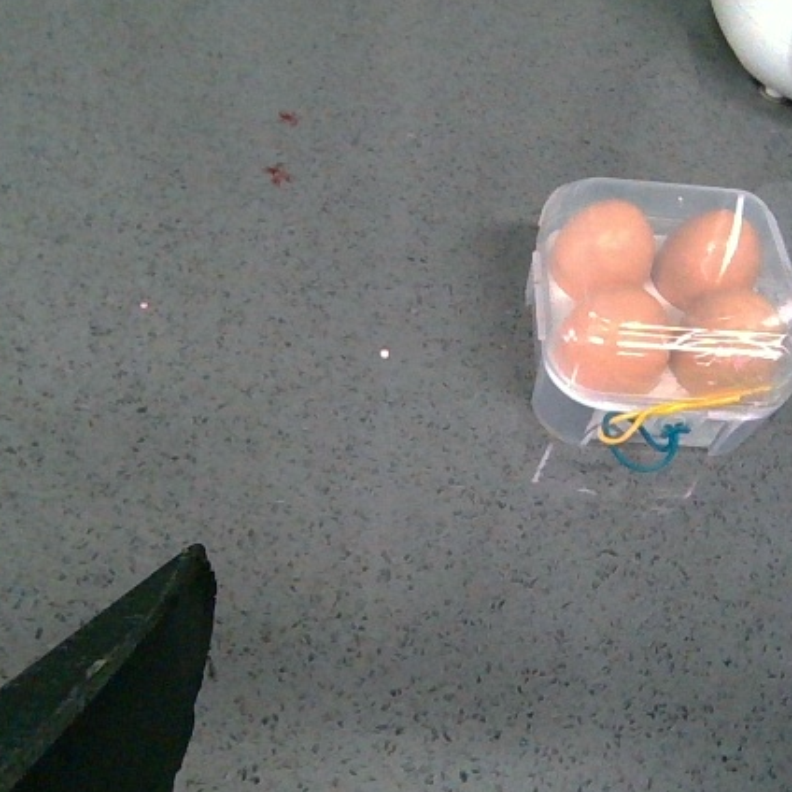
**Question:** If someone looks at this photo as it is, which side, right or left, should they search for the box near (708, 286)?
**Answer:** right

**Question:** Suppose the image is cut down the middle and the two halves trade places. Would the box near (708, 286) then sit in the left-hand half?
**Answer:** yes

